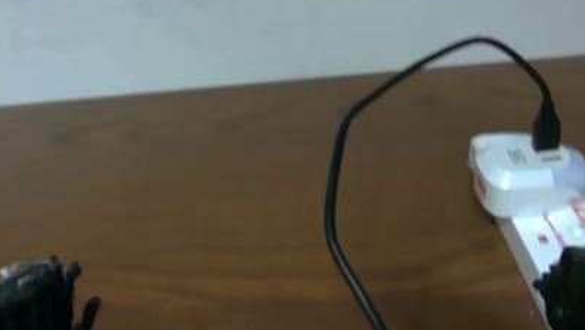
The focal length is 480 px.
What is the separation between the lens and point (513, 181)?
30.8 centimetres

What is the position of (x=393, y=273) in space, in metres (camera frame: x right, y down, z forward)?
(0.067, 0.071, 0.324)

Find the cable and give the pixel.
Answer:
(333, 201)

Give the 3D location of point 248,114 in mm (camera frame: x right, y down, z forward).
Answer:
(-49, -58, 544)

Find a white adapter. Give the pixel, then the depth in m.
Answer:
[525, 169], 0.309 m

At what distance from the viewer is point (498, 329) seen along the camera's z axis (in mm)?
279

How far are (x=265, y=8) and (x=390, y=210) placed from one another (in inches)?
12.18

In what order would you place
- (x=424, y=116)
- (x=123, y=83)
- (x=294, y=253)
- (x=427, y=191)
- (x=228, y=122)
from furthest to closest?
1. (x=123, y=83)
2. (x=228, y=122)
3. (x=424, y=116)
4. (x=427, y=191)
5. (x=294, y=253)

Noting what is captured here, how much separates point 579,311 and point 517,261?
0.251 metres

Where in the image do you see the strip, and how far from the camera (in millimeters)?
[562,224], 309 millimeters

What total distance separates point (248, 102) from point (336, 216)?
0.240 metres

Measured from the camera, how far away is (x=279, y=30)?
1.887ft

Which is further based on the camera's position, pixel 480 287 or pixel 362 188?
pixel 362 188

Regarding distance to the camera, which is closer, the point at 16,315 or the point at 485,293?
the point at 16,315

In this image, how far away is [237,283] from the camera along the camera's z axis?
337 millimetres

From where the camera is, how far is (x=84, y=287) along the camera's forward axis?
0.354 metres

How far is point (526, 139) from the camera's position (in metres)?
0.333

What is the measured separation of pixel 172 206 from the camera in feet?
1.378

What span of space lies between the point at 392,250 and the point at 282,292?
0.267 ft

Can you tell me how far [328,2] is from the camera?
0.552 meters
